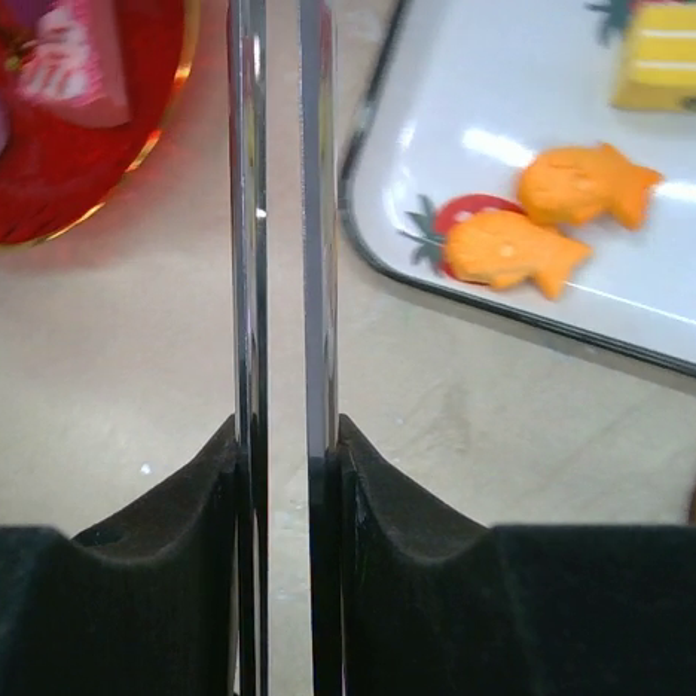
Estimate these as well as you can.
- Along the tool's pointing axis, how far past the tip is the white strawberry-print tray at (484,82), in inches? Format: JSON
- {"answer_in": 7.7}
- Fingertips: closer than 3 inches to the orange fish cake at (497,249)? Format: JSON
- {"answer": false}
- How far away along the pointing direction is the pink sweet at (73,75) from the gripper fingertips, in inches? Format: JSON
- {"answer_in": 8.2}
